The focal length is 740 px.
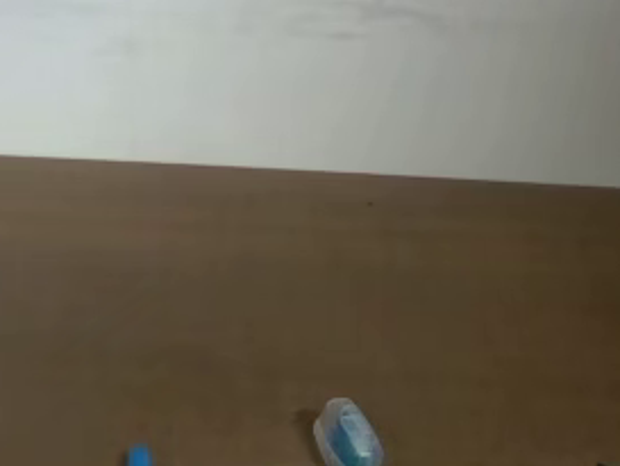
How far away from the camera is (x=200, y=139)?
2.001ft

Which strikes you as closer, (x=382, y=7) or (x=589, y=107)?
(x=382, y=7)

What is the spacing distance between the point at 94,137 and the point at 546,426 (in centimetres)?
40.4

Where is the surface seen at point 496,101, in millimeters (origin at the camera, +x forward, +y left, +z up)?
(617, -142, 103)

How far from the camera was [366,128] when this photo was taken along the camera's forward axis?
61.8 cm

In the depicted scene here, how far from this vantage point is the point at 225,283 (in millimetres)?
462

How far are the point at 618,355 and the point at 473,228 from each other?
0.154m

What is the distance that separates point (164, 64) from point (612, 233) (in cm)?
35.8

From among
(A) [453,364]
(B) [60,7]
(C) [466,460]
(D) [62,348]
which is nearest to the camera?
(C) [466,460]

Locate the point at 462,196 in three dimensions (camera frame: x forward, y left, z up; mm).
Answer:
(619, -117, 28)

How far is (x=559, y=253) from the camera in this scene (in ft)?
1.798

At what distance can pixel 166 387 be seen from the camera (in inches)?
14.49

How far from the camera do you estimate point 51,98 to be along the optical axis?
0.579 meters

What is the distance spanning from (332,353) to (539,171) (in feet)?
1.042

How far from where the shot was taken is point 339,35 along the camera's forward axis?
1.900 feet

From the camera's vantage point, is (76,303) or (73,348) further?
(76,303)

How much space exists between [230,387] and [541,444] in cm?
14.9

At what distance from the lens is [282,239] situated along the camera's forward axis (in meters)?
0.520

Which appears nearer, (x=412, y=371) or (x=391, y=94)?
(x=412, y=371)

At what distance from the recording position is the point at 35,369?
14.32 inches

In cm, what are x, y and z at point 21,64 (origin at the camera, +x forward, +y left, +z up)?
(56.4, 23.1, 13.6)

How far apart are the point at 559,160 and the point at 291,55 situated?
23.7 cm

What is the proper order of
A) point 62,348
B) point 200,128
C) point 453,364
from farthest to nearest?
1. point 200,128
2. point 453,364
3. point 62,348
